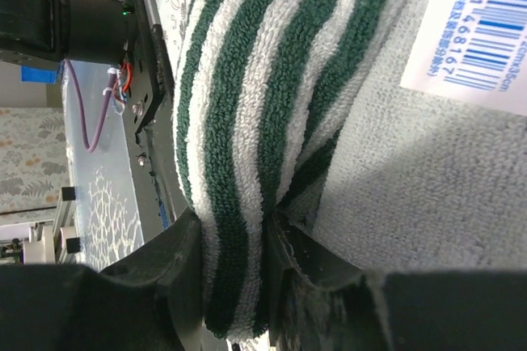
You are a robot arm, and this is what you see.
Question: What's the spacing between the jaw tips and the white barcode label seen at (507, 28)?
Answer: 10.6 centimeters

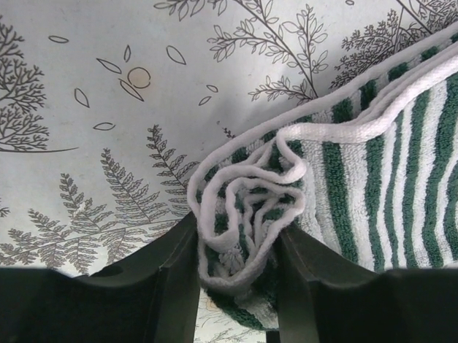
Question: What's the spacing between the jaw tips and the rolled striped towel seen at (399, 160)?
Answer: 8.1 centimeters

